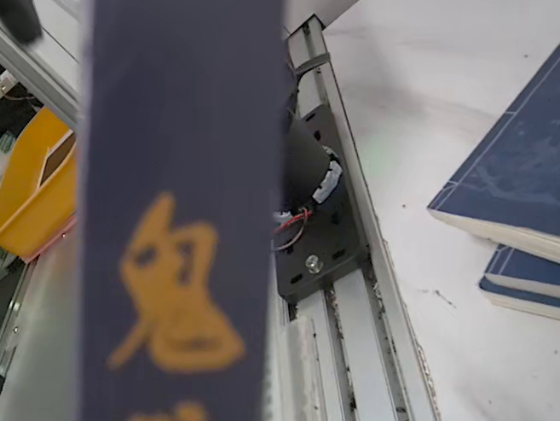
the point at (526,254) depth from viewpoint (mm): 311
distance from the point at (454,34) to the point at (384,358) (mm): 275
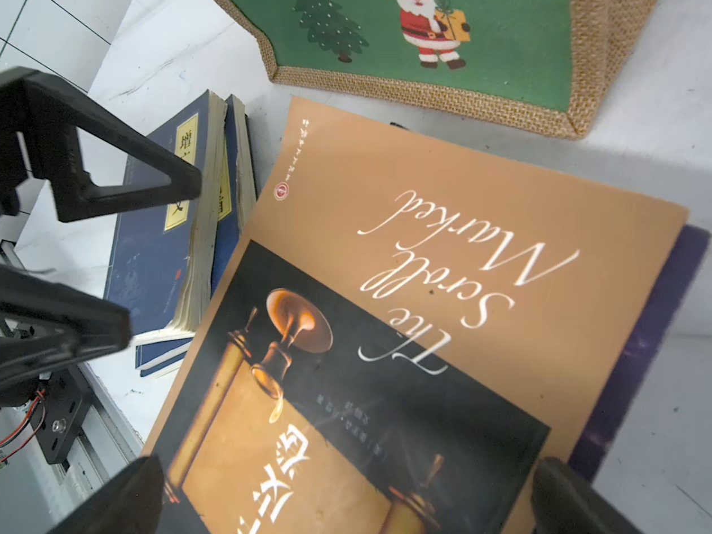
the point at (290,167) depth from viewpoint (mm): 170
distance from the point at (290,130) to the point at (188,130) (mm): 180
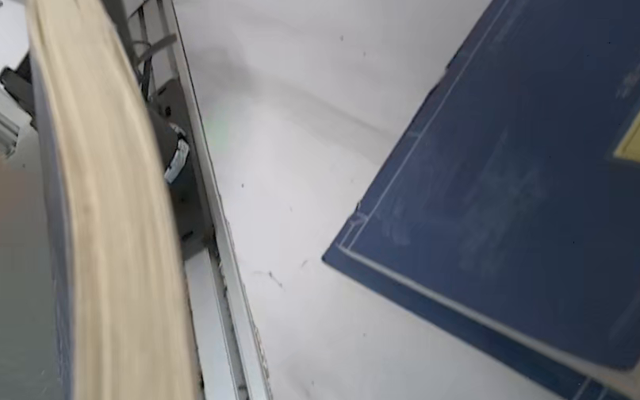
the point at (322,371) depth from viewpoint (mm): 294
distance from the point at (362,92) to the point at (572,193) (mm): 152
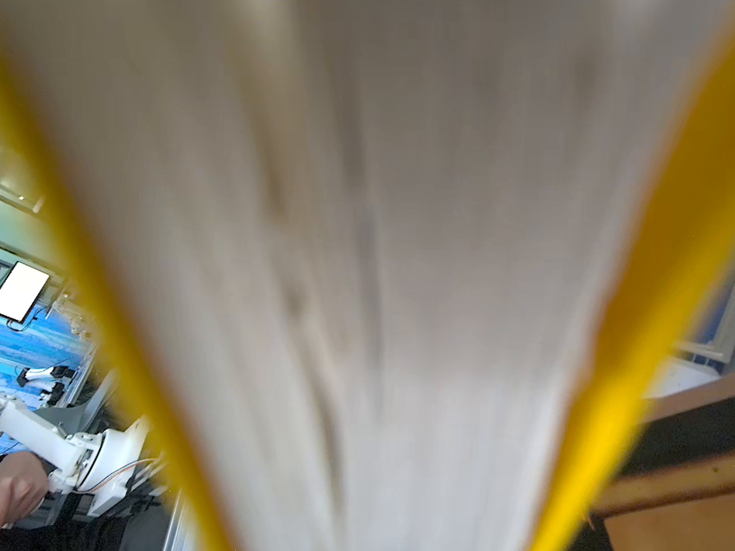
the point at (591,527) depth from viewpoint (mm): 149
distance from the point at (116,451) to the point at (118,437) (mm): 35
